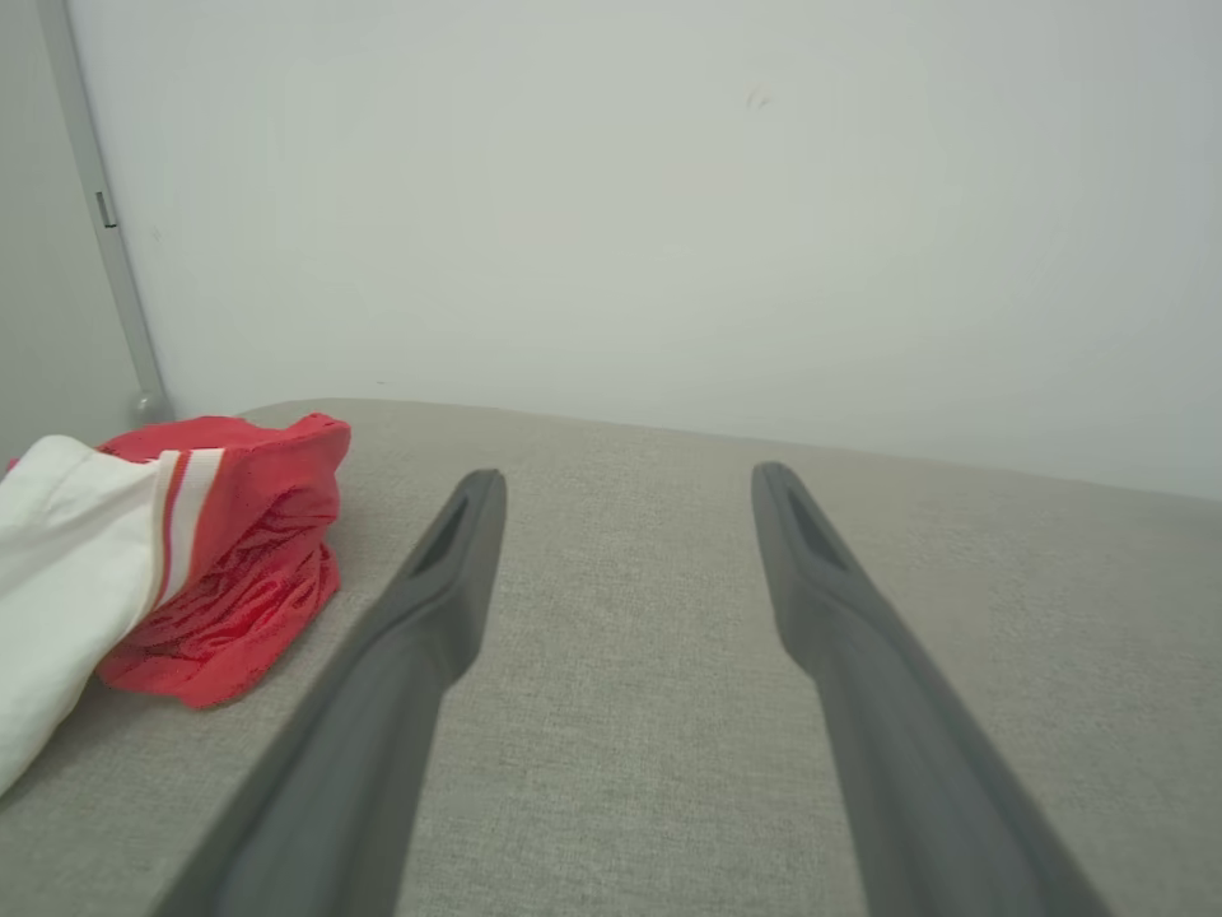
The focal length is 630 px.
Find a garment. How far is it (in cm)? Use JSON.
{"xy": [167, 526], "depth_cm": 22.0}
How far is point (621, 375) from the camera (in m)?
0.68
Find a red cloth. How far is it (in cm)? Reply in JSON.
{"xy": [211, 638], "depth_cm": 24.6}
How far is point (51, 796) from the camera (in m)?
0.20
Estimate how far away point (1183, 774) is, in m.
0.24
